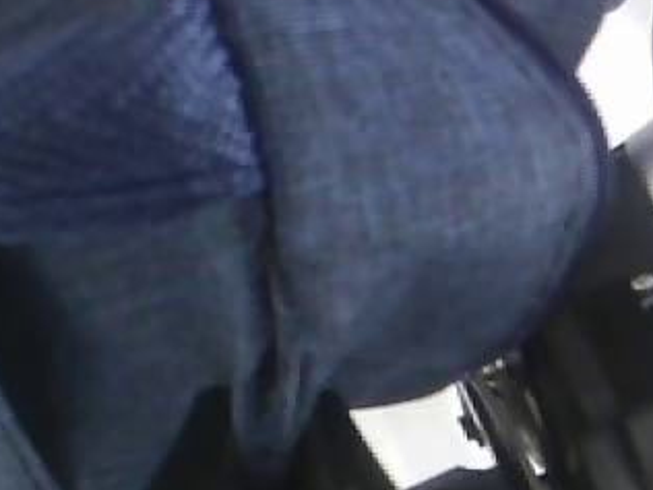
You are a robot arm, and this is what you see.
(1) Depth to the spot at pixel (x=323, y=71), please. Use mm. Number only.
Solution: 95
(2) distance from the spot at pixel (x=300, y=185) to the spot at pixel (x=356, y=278)? Use mm. Number only.
Solution: 10
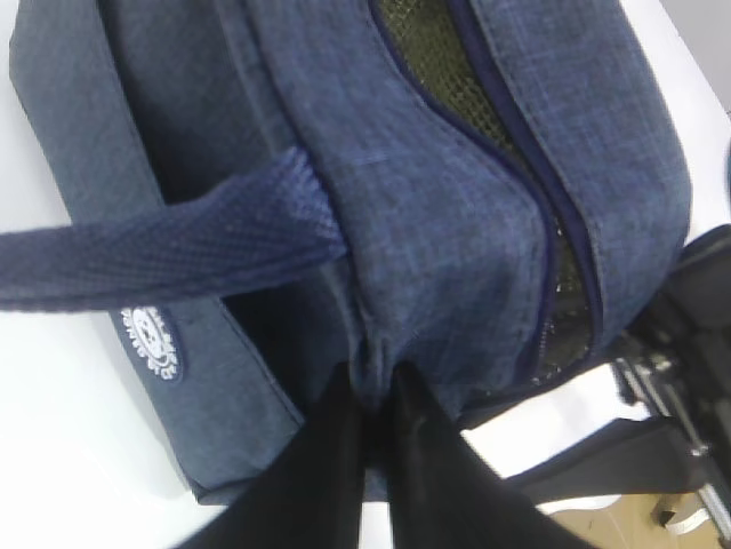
(3) Depth to the spot at pixel (x=393, y=384), please. Use mm. Number only.
Solution: 104
(4) distance from the spot at pixel (x=147, y=522) to the spot at pixel (x=345, y=459)? Use mm. Number only.
Solution: 230
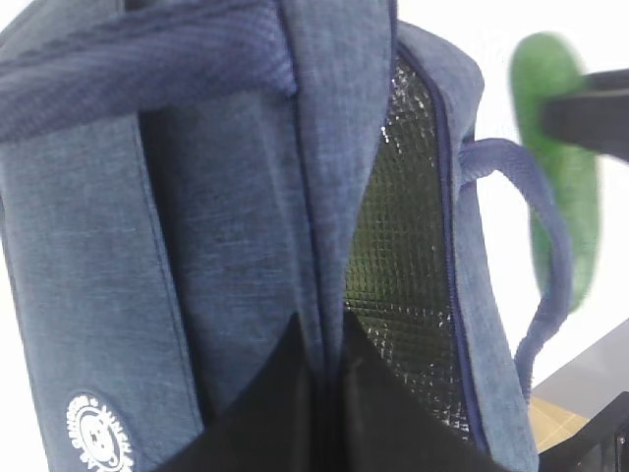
(5) Depth to the spot at pixel (x=73, y=235), please. Use mm. Number only.
Solution: 140
(6) distance from the spot at pixel (x=122, y=338) to the spot at pixel (x=190, y=213)? Use mm. Number only.
Solution: 46
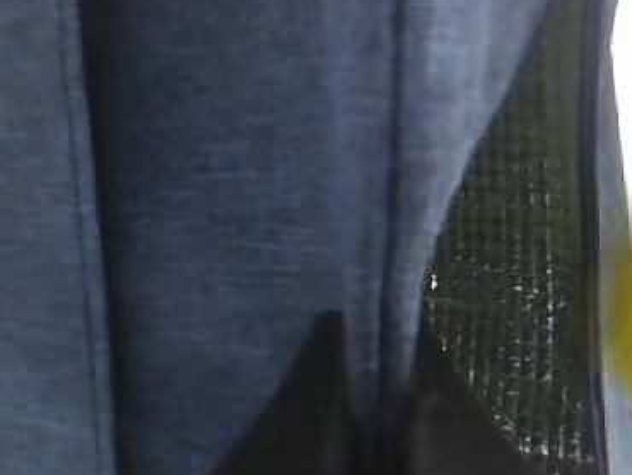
(7) Depth to the spot at pixel (x=327, y=55), please. Use mm. Number only.
Solution: 102
(8) distance from the spot at pixel (x=402, y=12) to the spot at pixel (x=234, y=416)? Use mm. Number only.
Solution: 62
